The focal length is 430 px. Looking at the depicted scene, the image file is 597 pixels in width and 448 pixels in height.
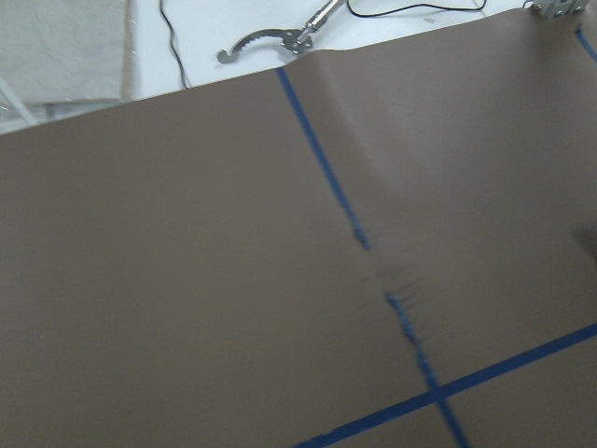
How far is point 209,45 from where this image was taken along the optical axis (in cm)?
69.0

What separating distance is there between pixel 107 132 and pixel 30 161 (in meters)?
0.085

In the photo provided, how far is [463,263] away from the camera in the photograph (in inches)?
16.90

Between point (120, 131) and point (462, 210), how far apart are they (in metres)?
0.380

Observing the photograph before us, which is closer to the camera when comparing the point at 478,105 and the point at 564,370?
the point at 564,370

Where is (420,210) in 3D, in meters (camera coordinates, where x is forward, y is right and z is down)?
(0.453, 0.127, -0.017)

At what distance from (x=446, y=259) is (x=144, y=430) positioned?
12.34 inches

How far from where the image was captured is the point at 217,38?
2.284 feet

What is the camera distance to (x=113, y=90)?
0.632 m

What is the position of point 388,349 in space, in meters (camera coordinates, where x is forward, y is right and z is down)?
(0.391, 0.081, 0.111)

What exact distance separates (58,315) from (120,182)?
0.145 meters

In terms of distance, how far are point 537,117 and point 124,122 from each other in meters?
0.478

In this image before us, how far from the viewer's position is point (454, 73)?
1.758 feet

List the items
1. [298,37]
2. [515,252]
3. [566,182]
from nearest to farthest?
[515,252], [566,182], [298,37]

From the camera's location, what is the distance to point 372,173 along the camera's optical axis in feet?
1.543

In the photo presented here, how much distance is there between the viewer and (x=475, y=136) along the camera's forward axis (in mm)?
496

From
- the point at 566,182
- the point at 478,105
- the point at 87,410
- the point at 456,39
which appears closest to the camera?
the point at 87,410

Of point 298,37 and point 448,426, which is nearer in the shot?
point 448,426

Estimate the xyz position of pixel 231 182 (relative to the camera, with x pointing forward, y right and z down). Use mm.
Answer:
(460, -71, -47)

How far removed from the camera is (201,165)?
0.467m

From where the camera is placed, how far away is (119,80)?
640 millimetres

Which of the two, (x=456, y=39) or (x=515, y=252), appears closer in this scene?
(x=515, y=252)

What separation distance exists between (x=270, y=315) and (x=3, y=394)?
234mm
